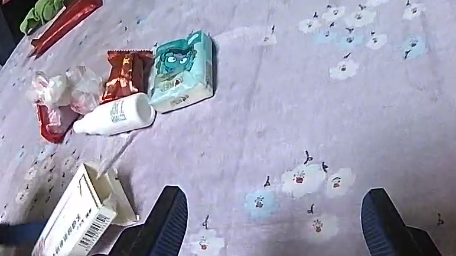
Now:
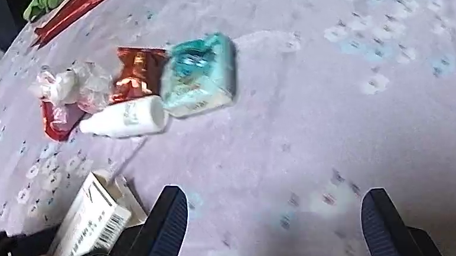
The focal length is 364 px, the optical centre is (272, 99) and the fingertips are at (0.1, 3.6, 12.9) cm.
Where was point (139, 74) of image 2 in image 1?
[127, 74]
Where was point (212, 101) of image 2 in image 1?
[193, 94]
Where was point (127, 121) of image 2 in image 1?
[115, 118]
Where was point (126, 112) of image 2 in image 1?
[114, 109]
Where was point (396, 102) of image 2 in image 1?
[366, 85]
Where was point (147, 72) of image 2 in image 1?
[134, 72]
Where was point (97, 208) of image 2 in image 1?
[86, 202]
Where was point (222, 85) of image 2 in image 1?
[202, 79]
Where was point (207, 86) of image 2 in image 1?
[188, 80]
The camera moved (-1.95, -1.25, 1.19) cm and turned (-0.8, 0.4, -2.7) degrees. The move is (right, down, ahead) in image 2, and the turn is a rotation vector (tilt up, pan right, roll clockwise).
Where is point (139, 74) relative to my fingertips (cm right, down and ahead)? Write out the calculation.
Same point in image 1: (127, 74)
Lens distortion: too large to triangulate
Estimated depth ~ 32.6 cm
Right of the camera ~ -12.5 cm
Down from the camera ~ -2.4 cm
Offset = (right, down, depth) - fingertips = (-12.5, -2.4, 32.6) - (0.1, 3.6, 12.9) = (-12.6, -6.0, 19.7) cm
Would the fingertips close on that exact spot? no
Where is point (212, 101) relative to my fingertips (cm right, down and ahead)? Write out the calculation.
Same point in image 1: (193, 94)
Lens distortion: small
Corrected for the turn = (193, 94) rotated by (0.8, -0.4, 2.7) degrees = (191, 85)
Disparity in x = 191 - 212 = -21 px
Pixels from centre = 191 - 272 = -81 px
Depth = (focal length * move right - pixels from centre * move ahead) / disparity = (364 * (-1.95) - (-81) * 1.19) / (-21) = (-709.8 - (-96.39)) / (-21) = -613.41 / (-21) = 29.2 cm
Right of the camera = (x - centre x) * depth / focal length = (212 - 272) * 29.2 / 364 = -4.8 cm
Down from the camera = (y - centre y) * depth / focal length = (101 - 99) * 29.2 / 364 = 0.2 cm
Offset = (right, down, depth) - fingertips = (-4.8, 0.2, 29.2) - (0.1, 3.6, 12.9) = (-4.9, -3.4, 16.3) cm
Would the fingertips close on that exact spot? no
